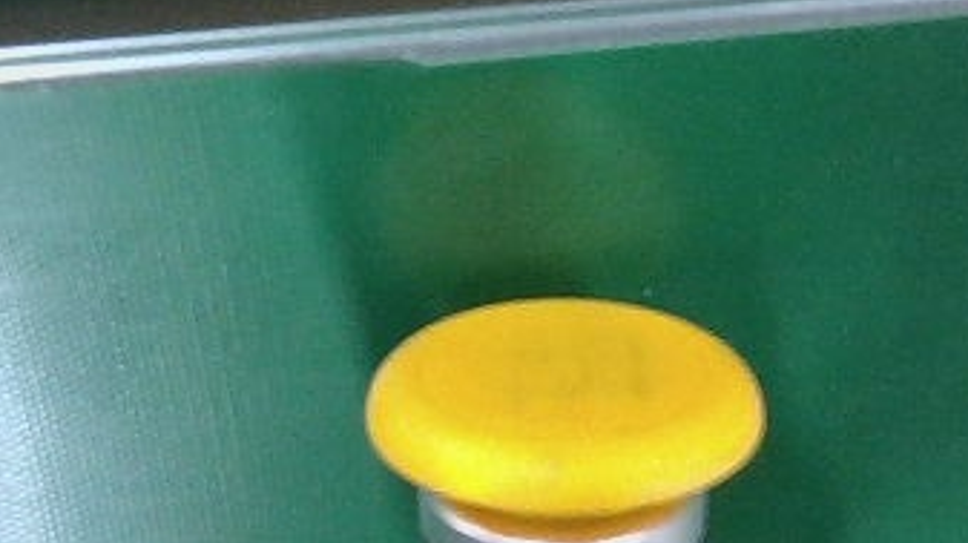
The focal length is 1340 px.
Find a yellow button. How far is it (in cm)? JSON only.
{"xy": [555, 412], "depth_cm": 13.5}
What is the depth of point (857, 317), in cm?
15.4
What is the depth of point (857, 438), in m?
0.160
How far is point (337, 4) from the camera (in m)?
0.207
